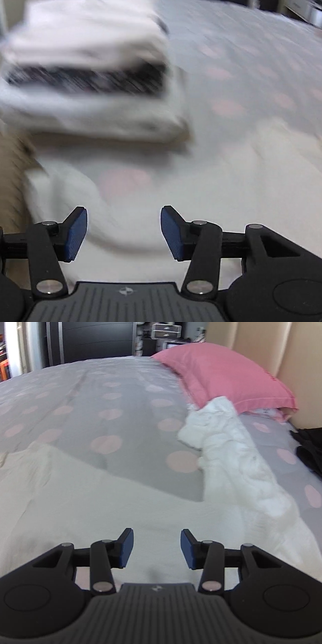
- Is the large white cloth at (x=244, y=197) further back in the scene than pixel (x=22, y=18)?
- Nope.
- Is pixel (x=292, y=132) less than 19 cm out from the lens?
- Nope.
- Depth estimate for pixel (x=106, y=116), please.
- ~31 cm.
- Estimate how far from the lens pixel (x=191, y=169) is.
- ~36 cm.
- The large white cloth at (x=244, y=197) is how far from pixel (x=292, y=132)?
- ~21 cm.
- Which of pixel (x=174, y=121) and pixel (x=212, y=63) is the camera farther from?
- Pixel (x=212, y=63).
